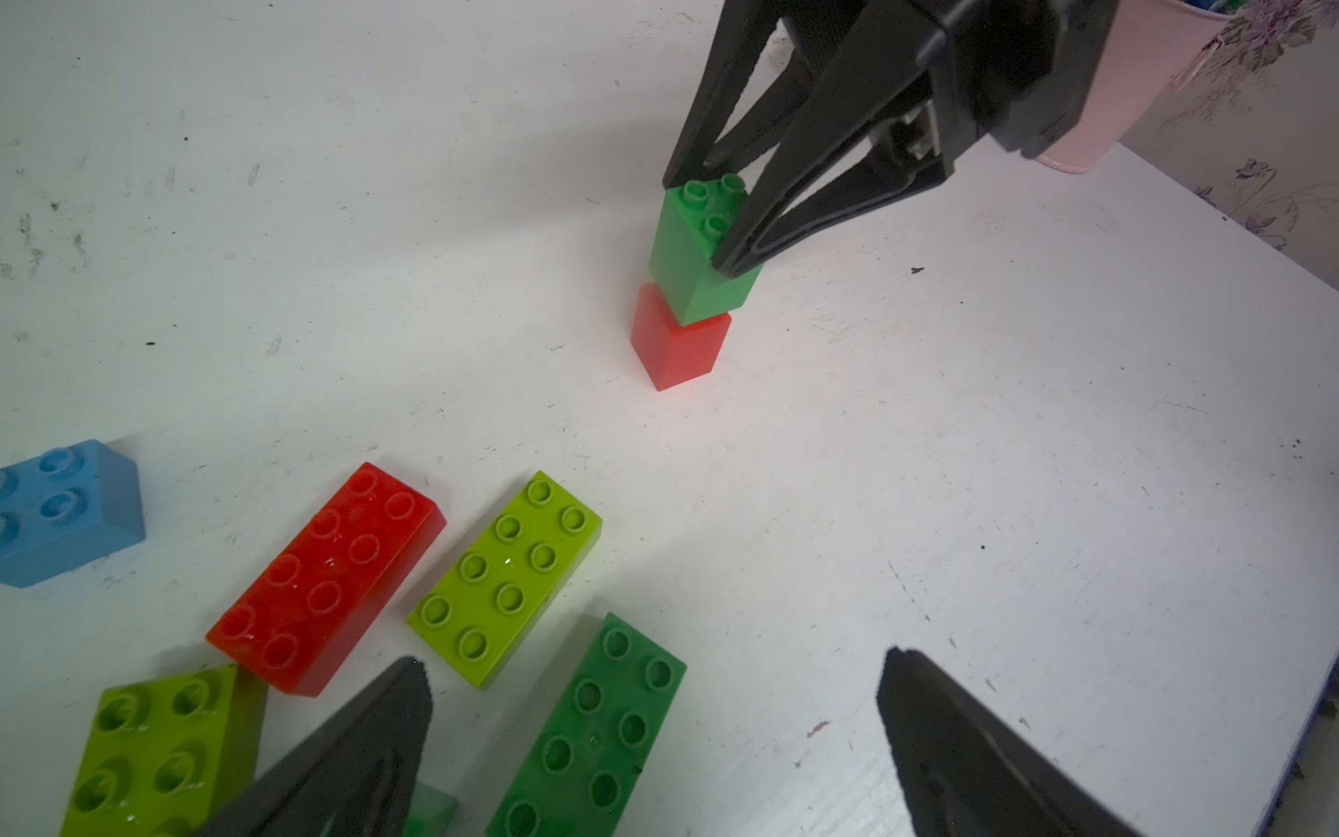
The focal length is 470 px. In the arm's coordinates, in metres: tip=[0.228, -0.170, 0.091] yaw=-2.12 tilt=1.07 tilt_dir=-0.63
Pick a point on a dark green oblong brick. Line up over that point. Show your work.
Dark green oblong brick: pixel (595, 731)
Where the gripper would land: (631, 703)
Gap right in the image ≈ -0.011 m
Gap up in the image ≈ -0.007 m
Image right, in the arm's axes = (cos(yaw), sin(yaw)) = (cos(-2.12), sin(-2.12)) = (-0.522, -0.853)
Image up, in the arm's axes = (-sin(yaw), cos(yaw)) = (0.853, -0.522)
Move = gap right * image right + gap up * image up = -0.011 * (-0.522, -0.853) + (-0.007) * (0.853, -0.522) = (0.000, 0.013) m
Target = tip + move = (0.228, -0.170) + (0.000, 0.013) = (0.228, -0.157) m
Length of the move = sqrt(0.000^2 + 0.013^2) = 0.013 m
Lined up to begin with (within 0.02 m)? 0.013 < 0.02, so yes
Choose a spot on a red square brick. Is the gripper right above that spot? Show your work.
Red square brick: pixel (678, 342)
Where the gripper would land: (631, 703)
Gap right in the image ≈ 0.013 m
Gap up in the image ≈ 0.126 m
Image right, in the arm's axes = (cos(yaw), sin(yaw)) = (cos(-2.12), sin(-2.12)) = (-0.522, -0.853)
Image up, in the arm's axes = (-sin(yaw), cos(yaw)) = (0.853, -0.522)
Move = gap right * image right + gap up * image up = 0.013 * (-0.522, -0.853) + 0.126 * (0.853, -0.522) = (0.101, -0.077) m
Target = tip + move = (0.228, -0.170) + (0.101, -0.077) = (0.329, -0.247) m
Length of the move = sqrt(0.101^2 + (-0.077)^2) = 0.127 m
Lined up (within 0.02 m)? 0.127 >= 0.02, so no
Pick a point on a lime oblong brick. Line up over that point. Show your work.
Lime oblong brick: pixel (508, 575)
Where the gripper would land: (631, 703)
Gap right in the image ≈ -0.044 m
Gap up in the image ≈ 0.035 m
Image right, in the arm's axes = (cos(yaw), sin(yaw)) = (cos(-2.12), sin(-2.12)) = (-0.522, -0.853)
Image up, in the arm's axes = (-sin(yaw), cos(yaw)) = (0.853, -0.522)
Move = gap right * image right + gap up * image up = -0.044 * (-0.522, -0.853) + 0.035 * (0.853, -0.522) = (0.053, 0.019) m
Target = tip + move = (0.228, -0.170) + (0.053, 0.019) = (0.281, -0.151) m
Length of the move = sqrt(0.053^2 + 0.019^2) = 0.056 m
Lined up to begin with (within 0.02 m)? 0.056 >= 0.02, so no
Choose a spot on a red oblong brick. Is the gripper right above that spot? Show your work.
Red oblong brick: pixel (328, 582)
Where the gripper would land: (631, 703)
Gap right in the image ≈ -0.098 m
Gap up in the image ≈ 0.029 m
Image right, in the arm's axes = (cos(yaw), sin(yaw)) = (cos(-2.12), sin(-2.12)) = (-0.522, -0.853)
Image up, in the arm's axes = (-sin(yaw), cos(yaw)) = (0.853, -0.522)
Move = gap right * image right + gap up * image up = -0.098 * (-0.522, -0.853) + 0.029 * (0.853, -0.522) = (0.076, 0.068) m
Target = tip + move = (0.228, -0.170) + (0.076, 0.068) = (0.304, -0.102) m
Length of the move = sqrt(0.076^2 + 0.068^2) = 0.102 m
Lined up (within 0.02 m)? 0.102 >= 0.02, so no
